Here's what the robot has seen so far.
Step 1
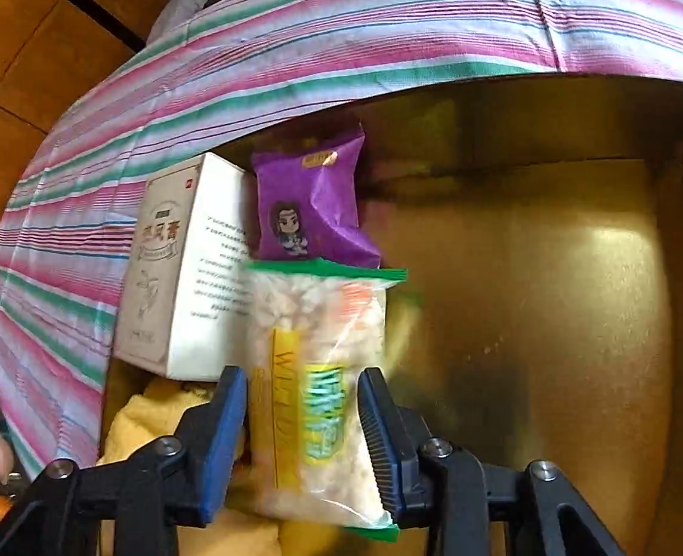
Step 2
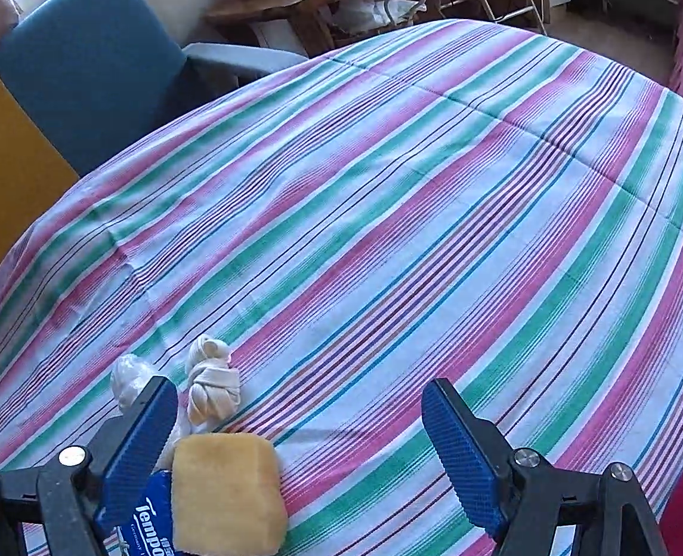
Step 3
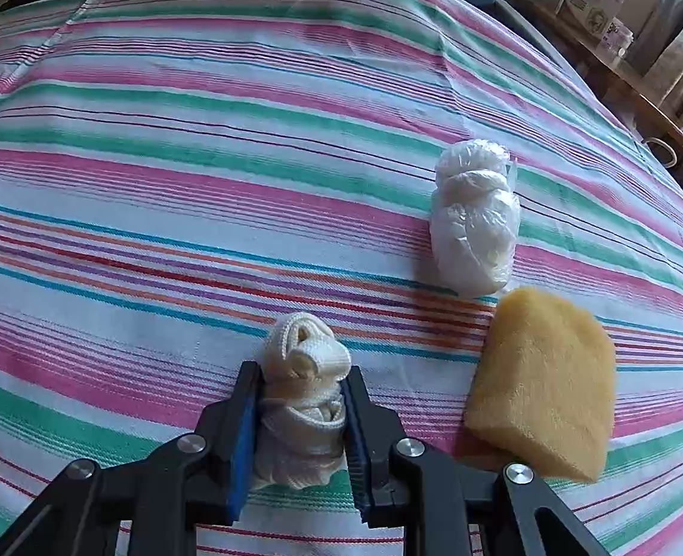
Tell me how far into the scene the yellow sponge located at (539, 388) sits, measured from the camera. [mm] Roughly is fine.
About 108 mm.
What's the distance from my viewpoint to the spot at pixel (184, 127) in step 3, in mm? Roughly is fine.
The camera is 171 mm from the spot at pixel (184, 127) in step 3.
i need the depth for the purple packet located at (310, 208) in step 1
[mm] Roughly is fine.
Its depth is about 140 mm.
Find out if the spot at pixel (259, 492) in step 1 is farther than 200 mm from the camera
nope
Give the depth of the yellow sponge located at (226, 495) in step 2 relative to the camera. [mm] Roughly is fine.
146 mm.
